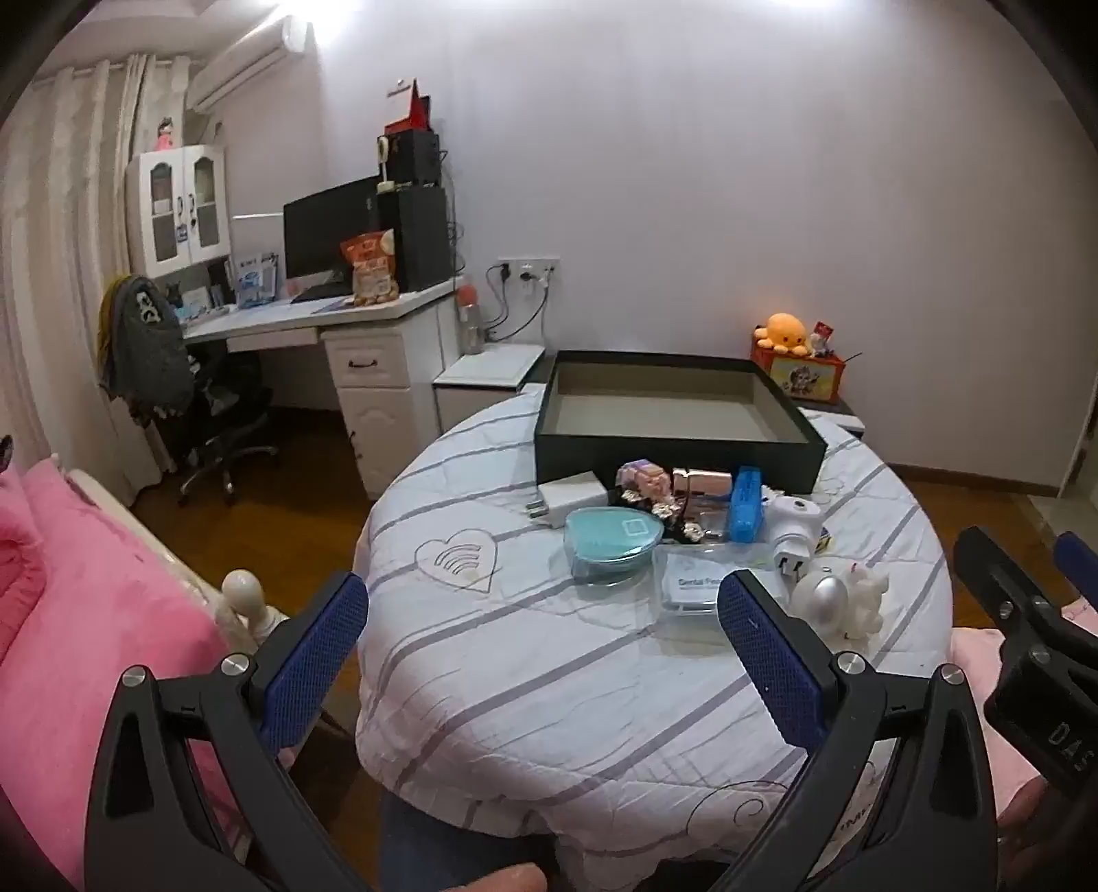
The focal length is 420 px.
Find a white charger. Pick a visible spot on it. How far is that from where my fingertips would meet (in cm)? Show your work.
Where the fingertips would meet: pixel (537, 561), depth ≈ 13.1 cm
White charger: pixel (581, 490), depth ≈ 34.8 cm
Forward = object depth − fingertip depth = 34.8 − 13.1 = 21.7 cm
Right of the fingertips ≈ 3.6 cm
Down from the fingertips ≈ -0.2 cm
Straight-line distance = √(forward² + right² + down²) = √(21.7² + 3.6² + (-0.2)²) = 22.0 cm
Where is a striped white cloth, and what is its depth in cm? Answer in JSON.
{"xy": [523, 704], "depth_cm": 20.7}
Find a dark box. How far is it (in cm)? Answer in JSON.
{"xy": [707, 413], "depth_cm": 50.4}
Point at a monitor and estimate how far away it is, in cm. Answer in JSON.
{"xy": [318, 221], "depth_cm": 136.4}
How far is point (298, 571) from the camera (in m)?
1.201
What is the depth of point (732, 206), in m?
1.183
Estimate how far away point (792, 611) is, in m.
0.228
